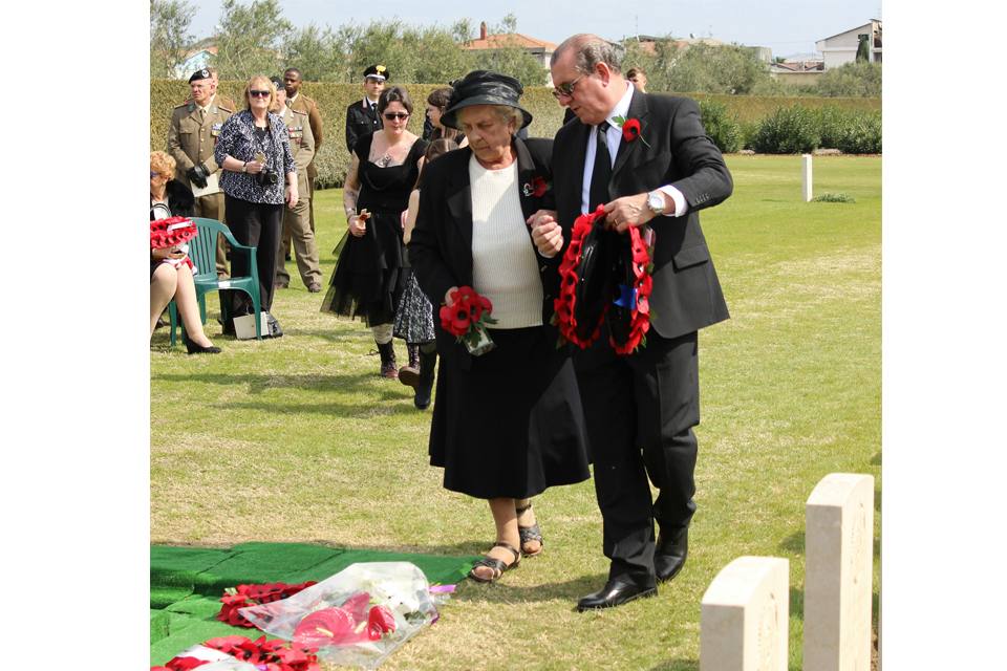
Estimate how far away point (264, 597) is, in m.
3.897
